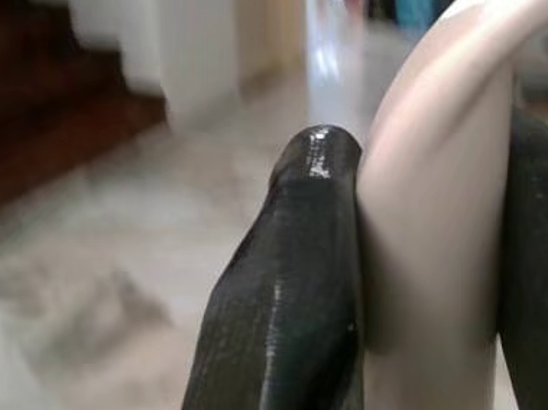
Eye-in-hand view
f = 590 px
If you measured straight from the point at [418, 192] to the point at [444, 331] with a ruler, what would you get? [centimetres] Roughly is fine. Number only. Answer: 2
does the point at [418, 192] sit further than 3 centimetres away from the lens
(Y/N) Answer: Y
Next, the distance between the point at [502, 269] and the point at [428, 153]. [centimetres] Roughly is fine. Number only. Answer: 2
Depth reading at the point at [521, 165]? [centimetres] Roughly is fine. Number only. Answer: 7
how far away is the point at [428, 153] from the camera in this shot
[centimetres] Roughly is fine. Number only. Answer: 6
